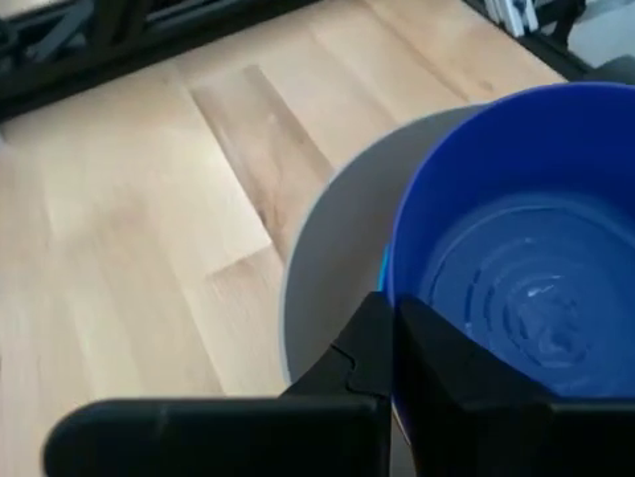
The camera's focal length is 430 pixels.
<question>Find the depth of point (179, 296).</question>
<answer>19.3 cm</answer>
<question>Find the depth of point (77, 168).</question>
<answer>24.0 cm</answer>
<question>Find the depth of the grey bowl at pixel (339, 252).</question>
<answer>14.1 cm</answer>
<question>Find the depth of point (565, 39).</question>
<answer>24.9 cm</answer>
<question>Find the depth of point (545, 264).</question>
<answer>13.4 cm</answer>
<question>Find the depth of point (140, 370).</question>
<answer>17.8 cm</answer>
